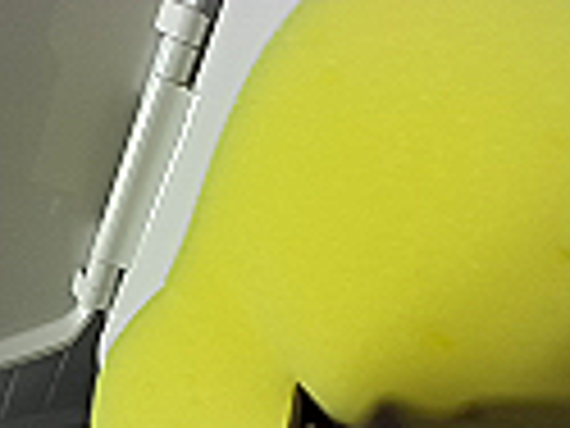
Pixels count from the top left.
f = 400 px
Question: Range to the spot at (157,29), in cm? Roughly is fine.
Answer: 24

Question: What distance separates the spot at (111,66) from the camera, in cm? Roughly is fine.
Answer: 23

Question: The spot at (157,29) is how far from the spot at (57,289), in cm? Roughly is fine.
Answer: 19

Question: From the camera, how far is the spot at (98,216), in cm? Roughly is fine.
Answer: 27

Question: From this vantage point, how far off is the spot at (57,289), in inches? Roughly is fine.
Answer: 11

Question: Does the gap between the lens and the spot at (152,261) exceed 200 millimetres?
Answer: yes

